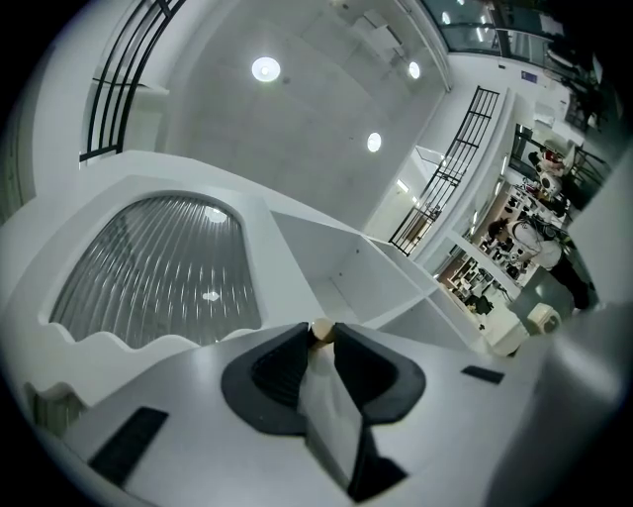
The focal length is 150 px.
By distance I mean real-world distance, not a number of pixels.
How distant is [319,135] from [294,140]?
0.779m

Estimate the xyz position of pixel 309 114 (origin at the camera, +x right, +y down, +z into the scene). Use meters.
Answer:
(-0.255, -3.758, 3.225)

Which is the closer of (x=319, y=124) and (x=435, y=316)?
(x=435, y=316)

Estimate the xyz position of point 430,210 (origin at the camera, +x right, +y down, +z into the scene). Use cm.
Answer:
(354.6, -132.0, 399.9)

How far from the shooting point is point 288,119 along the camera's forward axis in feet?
10.346

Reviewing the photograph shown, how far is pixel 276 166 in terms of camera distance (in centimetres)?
394.9

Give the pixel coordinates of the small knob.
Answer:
[321, 328]

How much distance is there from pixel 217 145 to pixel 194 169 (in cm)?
301.6

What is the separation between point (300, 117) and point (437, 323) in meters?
4.869

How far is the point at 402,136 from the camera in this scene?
13.300ft

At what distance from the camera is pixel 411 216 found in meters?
4.441

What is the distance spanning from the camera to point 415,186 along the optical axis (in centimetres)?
613.7

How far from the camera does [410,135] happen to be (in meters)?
4.021

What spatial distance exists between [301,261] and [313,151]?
4640 millimetres

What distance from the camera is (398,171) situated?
4785 millimetres

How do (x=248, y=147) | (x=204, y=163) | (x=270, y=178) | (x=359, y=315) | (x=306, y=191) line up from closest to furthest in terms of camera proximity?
(x=359, y=315) → (x=204, y=163) → (x=248, y=147) → (x=270, y=178) → (x=306, y=191)

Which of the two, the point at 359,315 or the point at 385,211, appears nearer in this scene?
the point at 359,315

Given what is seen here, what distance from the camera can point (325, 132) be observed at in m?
3.694

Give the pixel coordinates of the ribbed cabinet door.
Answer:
(148, 266)
